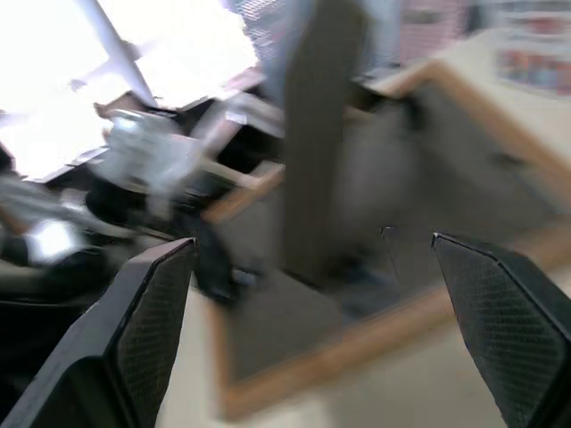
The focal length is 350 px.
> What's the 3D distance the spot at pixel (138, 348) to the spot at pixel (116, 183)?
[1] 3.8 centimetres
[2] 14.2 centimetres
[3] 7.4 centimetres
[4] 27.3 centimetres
[4] 27.3 centimetres
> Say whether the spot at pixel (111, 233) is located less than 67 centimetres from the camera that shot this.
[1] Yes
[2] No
[1] Yes
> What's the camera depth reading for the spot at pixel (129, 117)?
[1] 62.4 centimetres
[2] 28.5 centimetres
[2] 28.5 centimetres
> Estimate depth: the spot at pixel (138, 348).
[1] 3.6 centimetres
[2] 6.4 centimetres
[2] 6.4 centimetres
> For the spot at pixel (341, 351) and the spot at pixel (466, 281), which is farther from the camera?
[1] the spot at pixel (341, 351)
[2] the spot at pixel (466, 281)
[1] the spot at pixel (341, 351)
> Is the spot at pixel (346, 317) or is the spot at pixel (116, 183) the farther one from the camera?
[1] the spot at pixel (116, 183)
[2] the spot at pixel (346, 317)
[1] the spot at pixel (116, 183)
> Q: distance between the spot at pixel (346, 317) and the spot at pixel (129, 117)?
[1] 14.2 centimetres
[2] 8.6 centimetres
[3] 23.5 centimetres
[3] 23.5 centimetres
